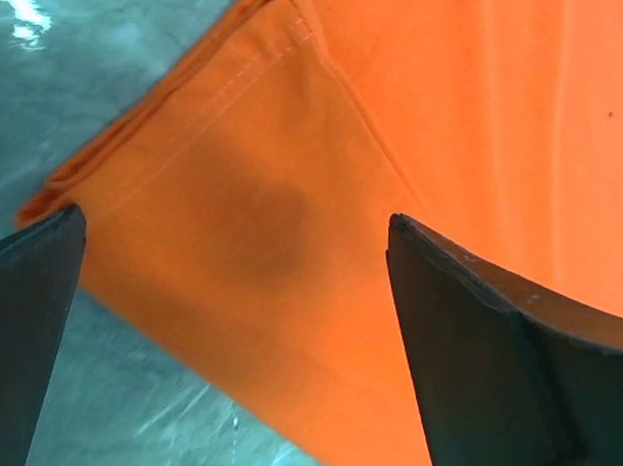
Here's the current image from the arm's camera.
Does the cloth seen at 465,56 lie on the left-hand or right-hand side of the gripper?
For the cloth seen at 465,56, it's right.
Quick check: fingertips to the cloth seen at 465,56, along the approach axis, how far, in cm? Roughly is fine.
The cloth seen at 465,56: 10 cm.
